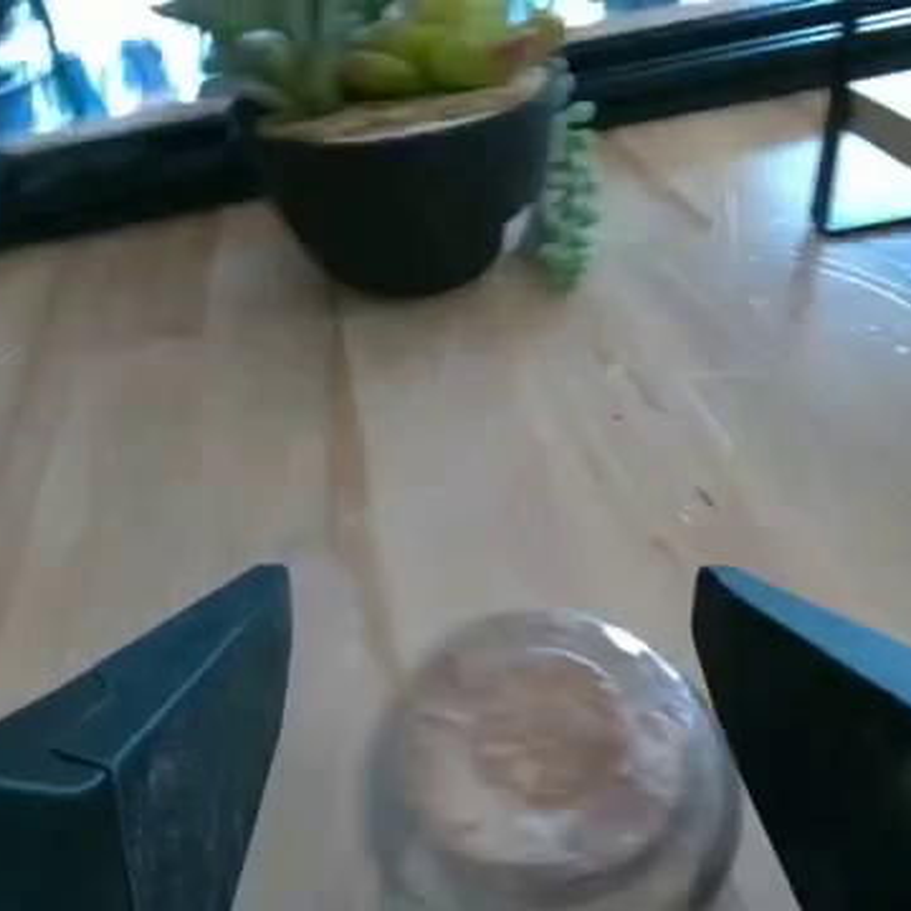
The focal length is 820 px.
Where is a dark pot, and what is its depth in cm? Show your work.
Location: (396, 203)
Opposite edges: (276, 206), (539, 184)
Size in pixels = sqrt((539 - 276)^2 + (206 - 184)^2) = 264 px
Actual size: about 8.2 cm
Distance from the camera = focal length * actual size / size in pixels = 820 * 8.2 / 264 = 25.5 cm
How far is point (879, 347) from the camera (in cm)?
21.6
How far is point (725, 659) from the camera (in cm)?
9.7
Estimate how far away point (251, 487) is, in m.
0.208
